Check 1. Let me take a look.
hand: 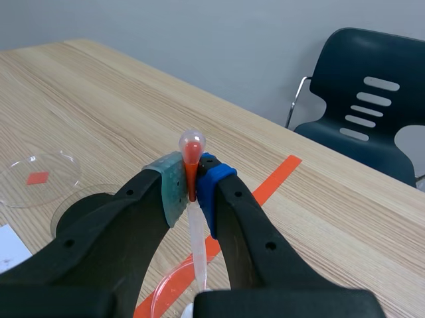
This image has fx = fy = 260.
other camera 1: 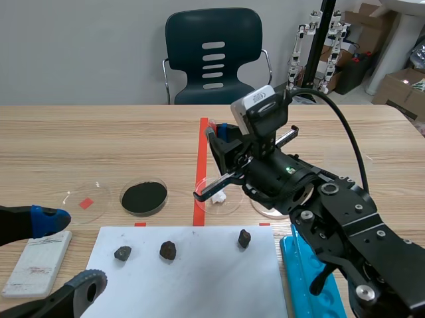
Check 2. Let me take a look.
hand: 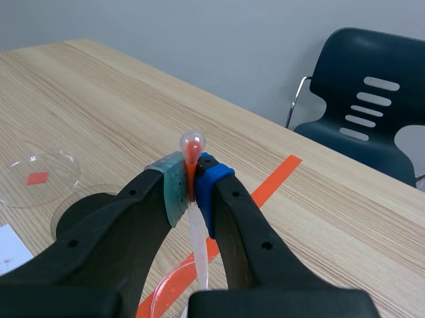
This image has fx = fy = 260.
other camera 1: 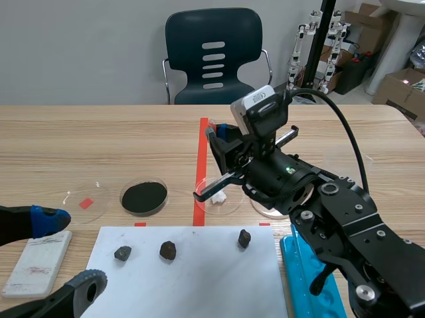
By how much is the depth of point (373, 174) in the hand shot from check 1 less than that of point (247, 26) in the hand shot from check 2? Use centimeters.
46.5 cm
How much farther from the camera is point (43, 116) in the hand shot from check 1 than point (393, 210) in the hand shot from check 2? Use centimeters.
7.6 cm
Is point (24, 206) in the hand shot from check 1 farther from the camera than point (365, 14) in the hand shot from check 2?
Nope
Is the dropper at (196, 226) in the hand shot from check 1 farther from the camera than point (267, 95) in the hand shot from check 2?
Nope
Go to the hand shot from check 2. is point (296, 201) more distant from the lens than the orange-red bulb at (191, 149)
Yep
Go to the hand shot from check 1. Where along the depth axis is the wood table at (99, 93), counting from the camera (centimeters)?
Around 49.9 cm
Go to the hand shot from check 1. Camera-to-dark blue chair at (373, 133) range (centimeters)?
Around 89.7 cm
